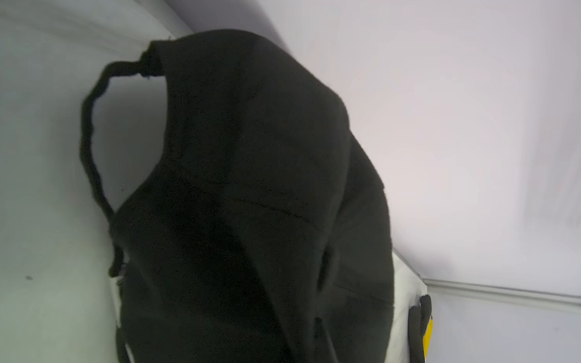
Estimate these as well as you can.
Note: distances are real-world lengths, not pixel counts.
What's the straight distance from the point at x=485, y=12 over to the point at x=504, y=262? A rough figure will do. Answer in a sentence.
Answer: The actual distance between the point at x=485, y=12 and the point at x=504, y=262 is close to 53 centimeters.
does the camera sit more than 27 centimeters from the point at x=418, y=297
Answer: yes
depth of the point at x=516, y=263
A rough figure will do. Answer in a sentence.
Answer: The distance from the camera to the point at x=516, y=263 comes out to 48 centimeters.
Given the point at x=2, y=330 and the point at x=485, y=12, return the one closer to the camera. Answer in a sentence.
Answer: Of the point at x=2, y=330 and the point at x=485, y=12, the shallower in depth is the point at x=2, y=330.
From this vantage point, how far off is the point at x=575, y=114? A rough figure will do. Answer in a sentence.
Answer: The z-distance from the camera to the point at x=575, y=114 is 18 centimeters.
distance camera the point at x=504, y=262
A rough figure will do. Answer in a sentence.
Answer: In camera coordinates, the point at x=504, y=262 has a depth of 49 centimeters.
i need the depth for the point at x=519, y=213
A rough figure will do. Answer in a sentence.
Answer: In camera coordinates, the point at x=519, y=213 has a depth of 32 centimeters.
